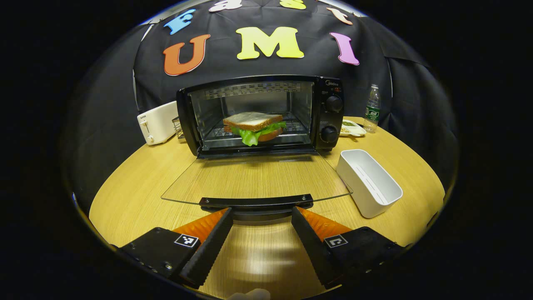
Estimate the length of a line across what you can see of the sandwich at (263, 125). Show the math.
Physical size ≈ 12.8 cm
Opposite edges: (230, 132), (285, 122)
Size in the image = √((285 - 230)² + (132 - 122)²) = 56 px
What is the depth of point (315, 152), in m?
0.321
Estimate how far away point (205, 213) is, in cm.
18.5
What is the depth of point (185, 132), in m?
0.267
